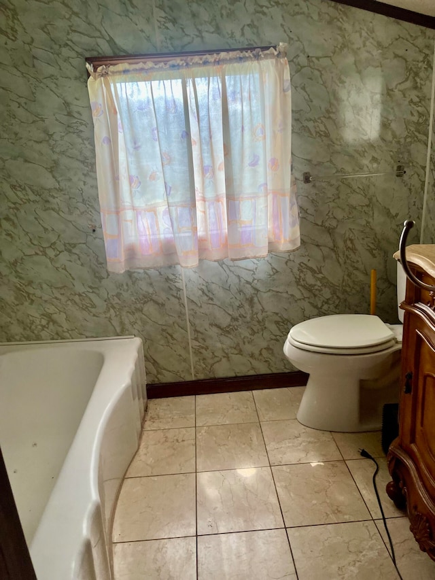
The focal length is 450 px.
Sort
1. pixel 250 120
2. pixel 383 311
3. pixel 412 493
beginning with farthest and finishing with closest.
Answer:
pixel 383 311 → pixel 250 120 → pixel 412 493

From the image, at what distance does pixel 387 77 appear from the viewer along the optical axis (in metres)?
2.12

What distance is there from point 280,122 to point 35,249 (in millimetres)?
1356

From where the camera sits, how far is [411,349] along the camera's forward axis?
4.75 feet

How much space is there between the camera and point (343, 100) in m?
2.14

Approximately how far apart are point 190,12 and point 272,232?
106cm

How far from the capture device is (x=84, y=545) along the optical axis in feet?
3.67

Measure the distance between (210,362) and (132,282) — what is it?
61 centimetres

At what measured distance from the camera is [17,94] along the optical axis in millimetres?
2059

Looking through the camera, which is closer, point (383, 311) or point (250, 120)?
point (250, 120)

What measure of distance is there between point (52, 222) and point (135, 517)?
1409 mm

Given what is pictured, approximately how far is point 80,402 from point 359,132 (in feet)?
6.19

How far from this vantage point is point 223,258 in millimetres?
2240

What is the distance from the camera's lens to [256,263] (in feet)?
7.66

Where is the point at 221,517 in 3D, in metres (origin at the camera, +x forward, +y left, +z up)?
(1.68, -0.01, -0.86)

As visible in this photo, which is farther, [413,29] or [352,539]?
[413,29]

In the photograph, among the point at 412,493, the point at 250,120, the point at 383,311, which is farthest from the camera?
the point at 383,311

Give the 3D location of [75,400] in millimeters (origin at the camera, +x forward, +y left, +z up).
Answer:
(2174, 691, -534)

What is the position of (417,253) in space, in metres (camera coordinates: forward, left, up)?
(1.37, -0.61, 0.11)

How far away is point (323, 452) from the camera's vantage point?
200 cm

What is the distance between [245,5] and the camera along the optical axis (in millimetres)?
2000

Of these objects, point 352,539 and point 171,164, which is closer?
point 352,539

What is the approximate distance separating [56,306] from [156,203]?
2.54 feet
